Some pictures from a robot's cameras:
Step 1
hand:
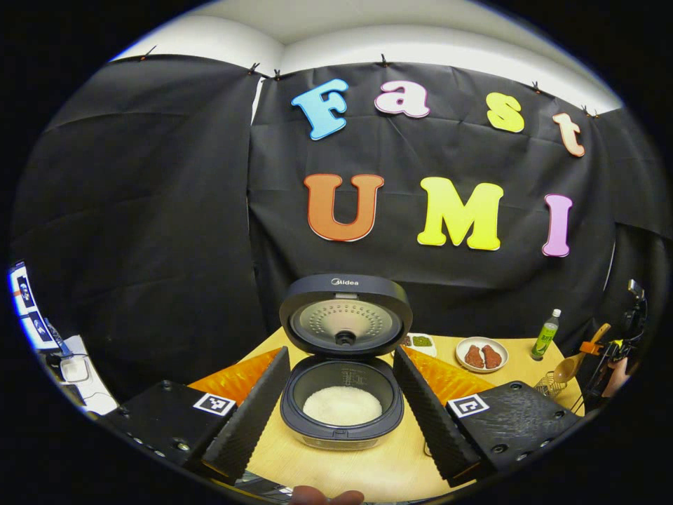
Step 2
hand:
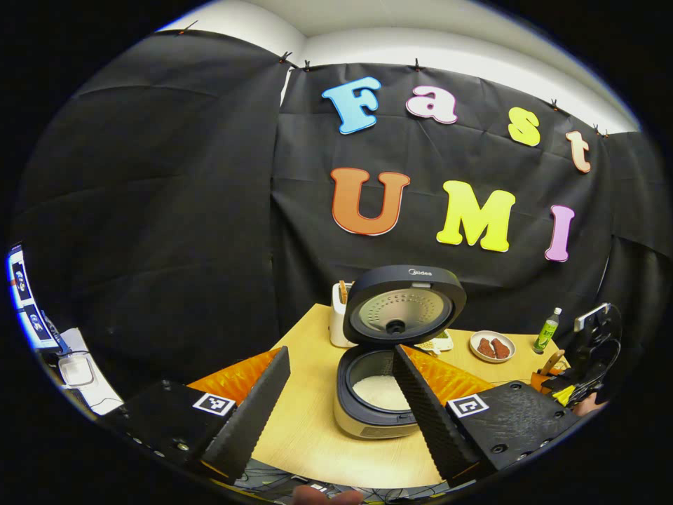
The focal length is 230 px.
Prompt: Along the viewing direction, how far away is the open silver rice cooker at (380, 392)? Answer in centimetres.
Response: 39.3 cm

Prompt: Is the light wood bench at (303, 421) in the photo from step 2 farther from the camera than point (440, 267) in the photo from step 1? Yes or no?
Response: no

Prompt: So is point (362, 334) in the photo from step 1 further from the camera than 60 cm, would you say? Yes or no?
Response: no

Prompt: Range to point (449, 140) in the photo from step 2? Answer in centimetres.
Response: 71.1 cm

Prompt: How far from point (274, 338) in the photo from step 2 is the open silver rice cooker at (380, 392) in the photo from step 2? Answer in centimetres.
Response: 82.8 cm

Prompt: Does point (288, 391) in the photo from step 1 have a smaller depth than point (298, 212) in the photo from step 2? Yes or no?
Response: yes

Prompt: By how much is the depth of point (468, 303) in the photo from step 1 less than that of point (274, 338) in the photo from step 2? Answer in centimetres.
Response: 31.1 cm

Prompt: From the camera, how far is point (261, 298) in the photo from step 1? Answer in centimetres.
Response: 102.9 cm

